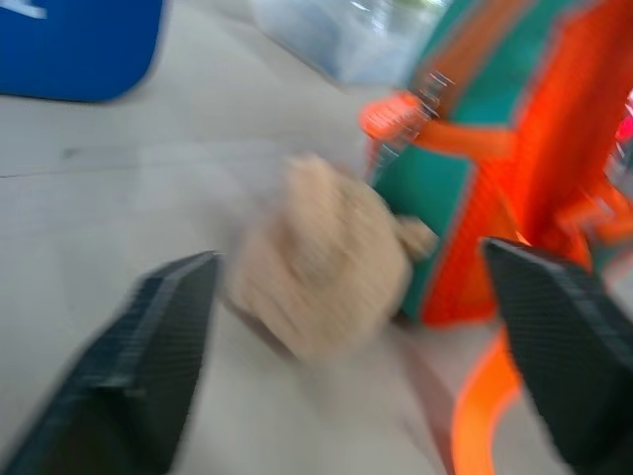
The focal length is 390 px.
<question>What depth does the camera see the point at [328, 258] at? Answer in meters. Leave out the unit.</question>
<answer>0.147</answer>
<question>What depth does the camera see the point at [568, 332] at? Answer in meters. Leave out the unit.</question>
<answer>0.067</answer>
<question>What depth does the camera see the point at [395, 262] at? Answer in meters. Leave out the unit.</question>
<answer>0.160</answer>
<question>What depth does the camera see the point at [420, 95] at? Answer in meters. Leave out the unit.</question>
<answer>0.168</answer>
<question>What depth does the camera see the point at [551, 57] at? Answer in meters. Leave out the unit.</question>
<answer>0.151</answer>
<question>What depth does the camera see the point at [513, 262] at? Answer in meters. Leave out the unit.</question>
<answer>0.088</answer>
